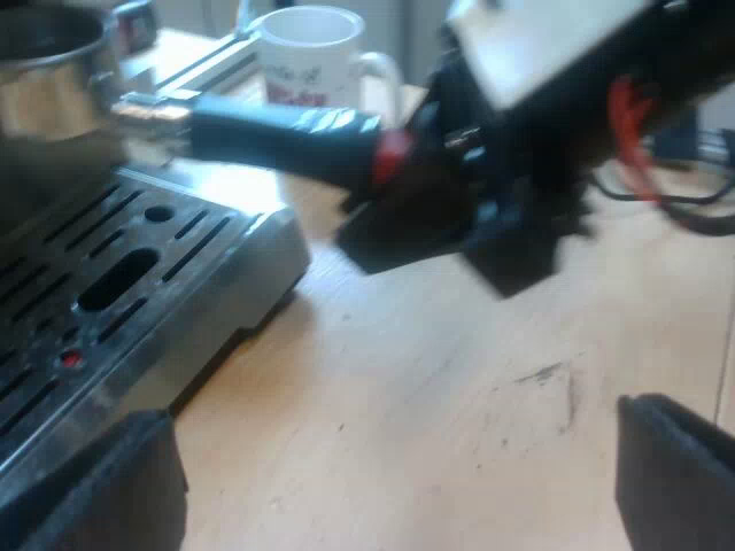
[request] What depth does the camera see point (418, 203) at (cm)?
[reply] Roughly 24.1 centimeters
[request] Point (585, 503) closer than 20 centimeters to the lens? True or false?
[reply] False
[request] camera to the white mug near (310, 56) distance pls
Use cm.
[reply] Roughly 51.2 centimeters
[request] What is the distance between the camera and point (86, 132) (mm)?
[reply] Roughly 287 millimeters
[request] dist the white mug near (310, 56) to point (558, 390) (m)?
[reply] Roughly 0.299 meters
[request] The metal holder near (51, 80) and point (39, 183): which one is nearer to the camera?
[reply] The metal holder near (51, 80)
